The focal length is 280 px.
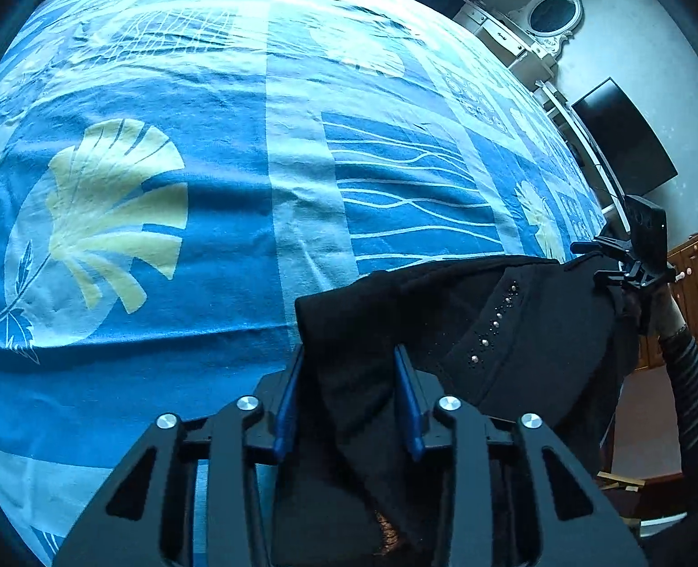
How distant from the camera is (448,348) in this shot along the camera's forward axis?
6.05 inches

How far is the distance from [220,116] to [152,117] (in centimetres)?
4.9

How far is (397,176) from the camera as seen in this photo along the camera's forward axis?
7.33 inches

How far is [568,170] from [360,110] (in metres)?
0.709

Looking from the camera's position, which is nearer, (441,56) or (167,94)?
(167,94)

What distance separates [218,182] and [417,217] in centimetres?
12.7

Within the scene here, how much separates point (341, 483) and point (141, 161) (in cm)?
19.7

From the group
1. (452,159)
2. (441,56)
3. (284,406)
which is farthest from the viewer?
(441,56)

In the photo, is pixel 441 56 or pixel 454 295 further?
pixel 441 56

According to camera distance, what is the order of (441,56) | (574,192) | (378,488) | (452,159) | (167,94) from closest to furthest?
1. (378,488)
2. (167,94)
3. (452,159)
4. (441,56)
5. (574,192)

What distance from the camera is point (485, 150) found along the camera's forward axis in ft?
0.923

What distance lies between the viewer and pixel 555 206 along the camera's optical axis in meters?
0.354

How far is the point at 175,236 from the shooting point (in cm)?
11.2

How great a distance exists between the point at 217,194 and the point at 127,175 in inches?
2.29

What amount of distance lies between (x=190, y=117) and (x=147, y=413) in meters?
0.169

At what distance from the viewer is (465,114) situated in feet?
0.987

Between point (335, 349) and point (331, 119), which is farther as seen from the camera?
point (331, 119)

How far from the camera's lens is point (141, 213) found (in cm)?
10.7

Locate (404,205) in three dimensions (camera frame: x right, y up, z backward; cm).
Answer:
(3.7, 5.2, -17.9)

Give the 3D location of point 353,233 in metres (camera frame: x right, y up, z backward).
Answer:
(0.002, 0.028, -0.154)

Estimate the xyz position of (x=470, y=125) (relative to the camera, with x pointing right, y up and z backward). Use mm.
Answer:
(156, 205, -292)

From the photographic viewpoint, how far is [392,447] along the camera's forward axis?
4.49 inches

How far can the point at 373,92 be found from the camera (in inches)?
8.61
